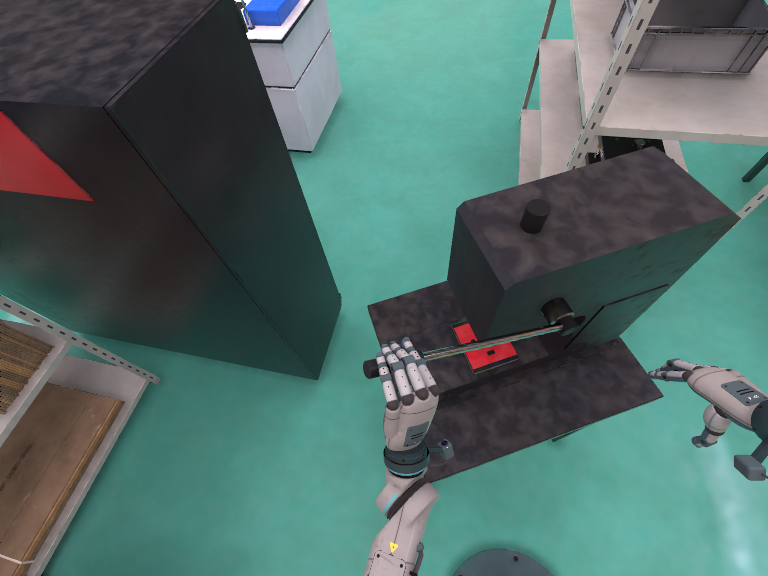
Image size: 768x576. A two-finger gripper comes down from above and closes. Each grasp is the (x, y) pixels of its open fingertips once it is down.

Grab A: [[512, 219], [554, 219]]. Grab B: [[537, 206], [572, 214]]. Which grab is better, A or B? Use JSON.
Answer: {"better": "A", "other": "slips"}

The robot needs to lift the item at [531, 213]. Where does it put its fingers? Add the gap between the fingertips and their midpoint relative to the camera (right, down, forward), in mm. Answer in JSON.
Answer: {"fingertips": [[516, 214], [550, 224]], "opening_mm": 59, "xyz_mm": [263, -120, 628]}

